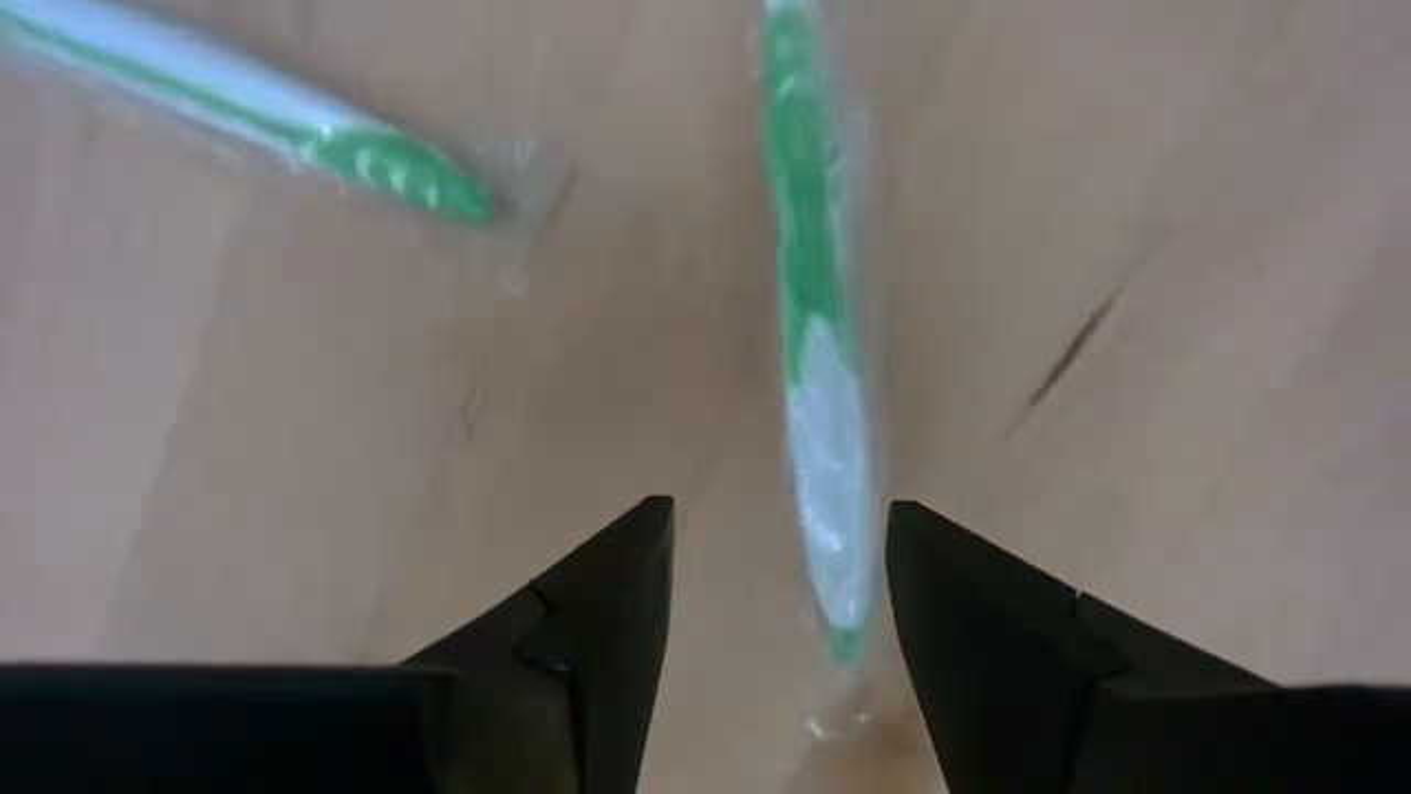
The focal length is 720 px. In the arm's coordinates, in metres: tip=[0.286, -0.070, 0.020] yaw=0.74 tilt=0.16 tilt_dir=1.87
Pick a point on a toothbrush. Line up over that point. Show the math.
Toothbrush: pixel (164, 62)
Where the gripper would land: (755, 473)
Error right in the image ≈ -0.094 m
Error up in the image ≈ 0.071 m
Image right, in the arm's axes = (cos(yaw), sin(yaw)) = (cos(0.74), sin(0.74)) = (0.738, 0.674)
Image up, in the arm's axes = (-sin(yaw), cos(yaw)) = (-0.674, 0.738)
Move = error right × image right + error up × image up = -0.094 × (0.738, 0.674) + 0.071 × (-0.674, 0.738) = (-0.117, -0.011) m
New position = tip + move = (0.286, -0.070) + (-0.117, -0.011) = (0.169, -0.081) m
Distance to move = √((-0.117)² + (-0.011)²) = 0.118 m
Lined up before the move (within 0.02 m)? 0.118 ≥ 0.02, so no
